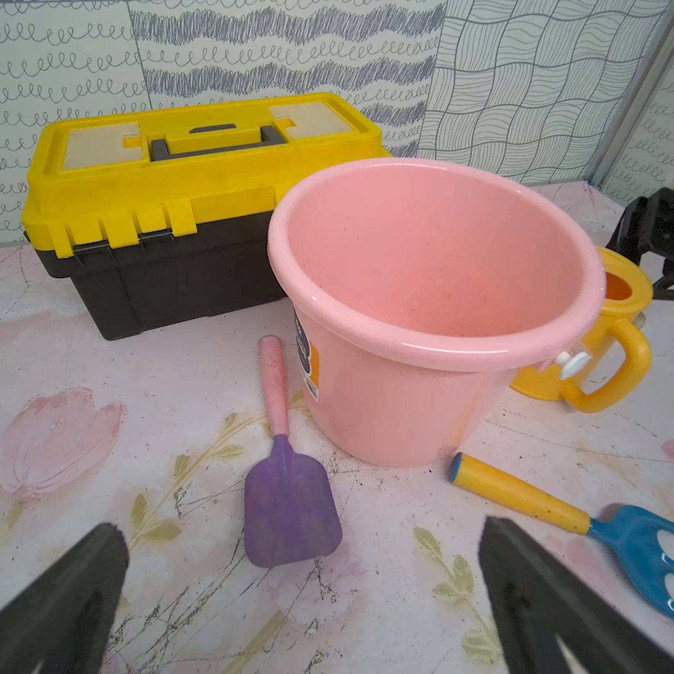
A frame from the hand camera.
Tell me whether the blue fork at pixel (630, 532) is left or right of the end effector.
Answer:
right
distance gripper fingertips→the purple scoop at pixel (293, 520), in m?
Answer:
0.221 m
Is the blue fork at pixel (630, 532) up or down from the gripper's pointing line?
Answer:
down
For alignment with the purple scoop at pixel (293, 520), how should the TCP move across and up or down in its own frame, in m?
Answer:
left by 0.007 m, then down by 0.172 m
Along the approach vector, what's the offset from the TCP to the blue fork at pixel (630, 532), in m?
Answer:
0.131 m
